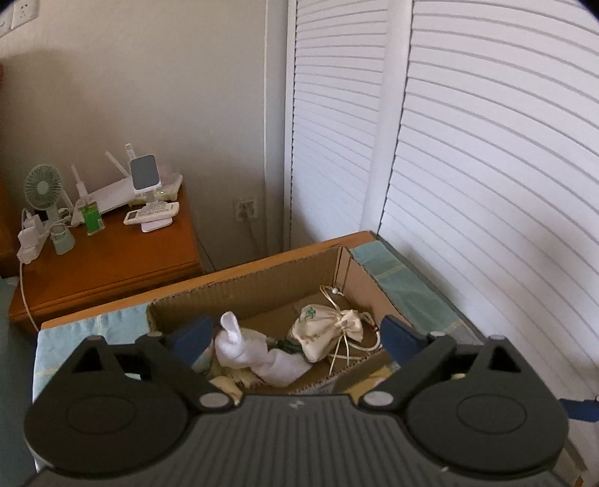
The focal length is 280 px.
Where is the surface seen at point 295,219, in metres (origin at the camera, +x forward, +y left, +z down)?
(0.927, 0.002, -0.107)

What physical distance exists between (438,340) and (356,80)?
522mm

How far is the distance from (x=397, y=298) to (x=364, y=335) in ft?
0.280

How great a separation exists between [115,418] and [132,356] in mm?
37

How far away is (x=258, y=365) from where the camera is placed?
0.803 ft

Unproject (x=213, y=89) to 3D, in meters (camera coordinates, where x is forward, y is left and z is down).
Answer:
(0.672, 0.234, -0.460)

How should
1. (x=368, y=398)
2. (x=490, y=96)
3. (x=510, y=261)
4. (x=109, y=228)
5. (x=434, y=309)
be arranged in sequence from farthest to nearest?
(x=109, y=228) > (x=434, y=309) > (x=510, y=261) > (x=490, y=96) > (x=368, y=398)

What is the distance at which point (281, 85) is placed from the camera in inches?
28.45

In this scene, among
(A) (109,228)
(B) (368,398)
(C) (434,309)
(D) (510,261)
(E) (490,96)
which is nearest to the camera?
(B) (368,398)

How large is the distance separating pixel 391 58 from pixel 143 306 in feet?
1.611

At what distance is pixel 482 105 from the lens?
23.2 centimetres

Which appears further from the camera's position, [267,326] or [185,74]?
[185,74]

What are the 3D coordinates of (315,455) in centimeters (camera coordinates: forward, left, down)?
(4.3, -0.4, 3.9)

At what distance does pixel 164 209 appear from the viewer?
1.870 ft

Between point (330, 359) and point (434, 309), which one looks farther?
point (434, 309)

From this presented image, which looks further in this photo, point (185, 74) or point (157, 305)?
point (185, 74)

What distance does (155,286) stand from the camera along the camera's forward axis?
0.462 metres

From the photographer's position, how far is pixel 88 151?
0.587m

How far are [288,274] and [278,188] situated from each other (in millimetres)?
677

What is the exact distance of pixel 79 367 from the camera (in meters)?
0.063

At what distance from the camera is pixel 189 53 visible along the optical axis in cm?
57.5

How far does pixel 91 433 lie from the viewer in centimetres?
3.8

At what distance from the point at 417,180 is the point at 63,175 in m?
0.884
